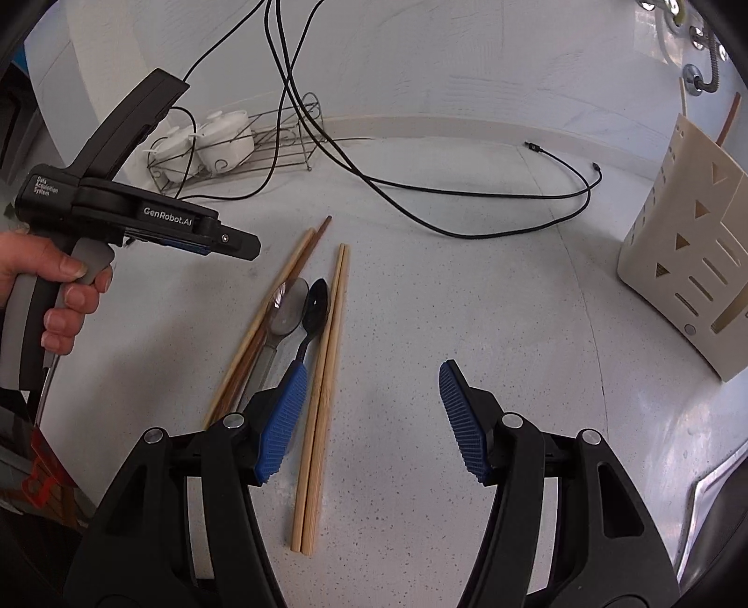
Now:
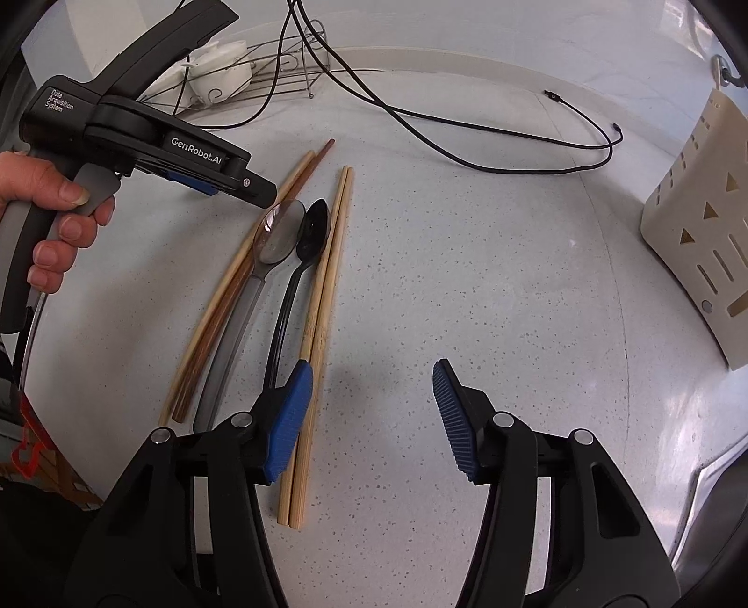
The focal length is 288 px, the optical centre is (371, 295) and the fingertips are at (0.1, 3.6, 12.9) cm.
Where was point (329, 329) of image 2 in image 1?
[333, 390]
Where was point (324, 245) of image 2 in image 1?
[326, 319]
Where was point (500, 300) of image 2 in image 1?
[479, 358]
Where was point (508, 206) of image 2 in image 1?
[487, 270]
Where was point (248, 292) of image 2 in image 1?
[262, 358]
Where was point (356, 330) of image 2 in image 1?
[355, 390]
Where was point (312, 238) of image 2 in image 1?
[315, 313]
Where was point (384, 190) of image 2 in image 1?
[376, 265]
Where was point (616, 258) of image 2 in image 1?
[593, 303]
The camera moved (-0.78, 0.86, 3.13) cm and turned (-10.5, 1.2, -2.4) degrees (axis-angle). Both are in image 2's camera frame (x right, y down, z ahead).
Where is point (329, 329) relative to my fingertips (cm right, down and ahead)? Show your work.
Same point in image 1: (333, 390)
Lens distortion: small
With the camera's turn undone = (333, 390) rotated by (10.5, -1.2, 2.4) degrees = (326, 333)
Parallax in y = 333 − 329 = 4 px, too small to triangulate
Depth by eye ≈ 15.8 cm
Right of the camera = (x − centre x) × depth / focal length = (329 − 371) × 15.8 / 288 = -2.3 cm
Down from the camera = (y − centre y) × depth / focal length = (329 − 295) × 15.8 / 288 = 1.9 cm
From the fingertips = (right, down, depth) − fingertips = (-2.3, 1.9, 15.8) − (0.1, 3.6, 12.9) = (-2.4, -1.7, 2.9) cm
Is that point where the fingertips would close? no
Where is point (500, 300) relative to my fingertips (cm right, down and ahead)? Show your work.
Same point in image 1: (479, 358)
Lens distortion: small
With the camera's turn undone = (479, 358) rotated by (10.5, -1.2, 2.4) degrees = (468, 308)
Parallax in x = 468 − 500 = -32 px
Pixels from centre = 468 − 371 = 97 px
Depth = (focal length × move right − pixels from centre × move ahead) / parallax = (288 × (-0.78) − 97 × 3.13) / (-32) = (-224.64 − 303.61) / (-32) = -528.25 / (-32) = 16.5 cm
Right of the camera ≈ 7.9 cm
Down from the camera ≈ 0.3 cm
From the fingertips = (right, down, depth) − fingertips = (7.9, 0.3, 16.5) − (0.1, 3.6, 12.9) = (7.8, -3.3, 3.6) cm
Is that point where the fingertips would close? no
